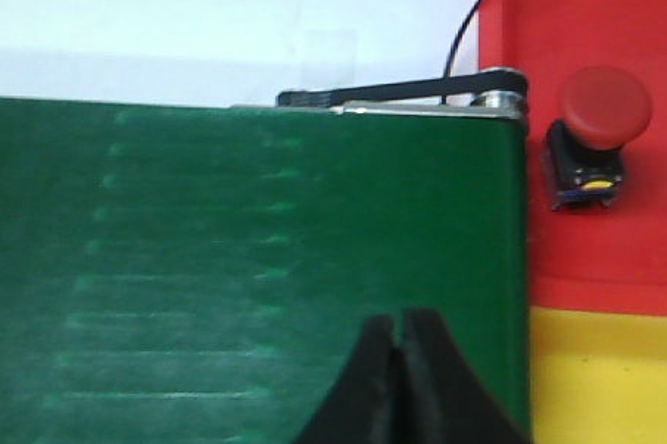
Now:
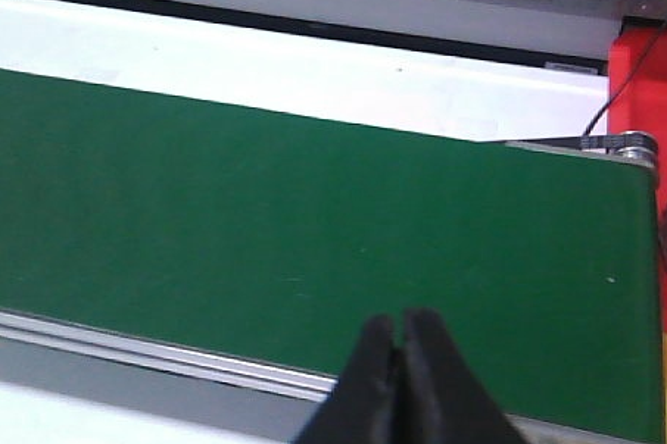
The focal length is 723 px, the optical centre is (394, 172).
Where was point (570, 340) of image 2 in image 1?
hidden
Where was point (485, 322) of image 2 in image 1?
[326, 370]
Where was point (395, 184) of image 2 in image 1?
[211, 190]
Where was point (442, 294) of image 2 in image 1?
[275, 339]
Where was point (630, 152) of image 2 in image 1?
[493, 99]
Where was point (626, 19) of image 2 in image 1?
out of view
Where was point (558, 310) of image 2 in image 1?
hidden
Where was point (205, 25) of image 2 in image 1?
out of view
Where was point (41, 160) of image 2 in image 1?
out of view
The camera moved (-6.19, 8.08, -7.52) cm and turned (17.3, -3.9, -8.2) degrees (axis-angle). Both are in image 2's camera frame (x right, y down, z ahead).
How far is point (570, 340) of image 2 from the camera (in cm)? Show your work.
Match in image 1: hidden, so can't triangulate
Estimated depth: about 30.3 cm
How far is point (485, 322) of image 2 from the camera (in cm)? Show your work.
Match in image 1: (326, 370)
Lens distortion: small
With the camera's turn undone = (326, 370) rotated by (-17.3, 3.9, 8.2) degrees = (321, 621)
Shift in y = 621 - 322 = 299 px
Pixels from centre = 621 - 172 = 449 px
Depth = (focal length * move down - pixels from centre * move ahead) / shift = (723 * 8.08 - 449 * (-7.52)) / 299 = (5841.84 - (-3376.48)) / 299 = 9218.32 / 299 = 30.8 cm
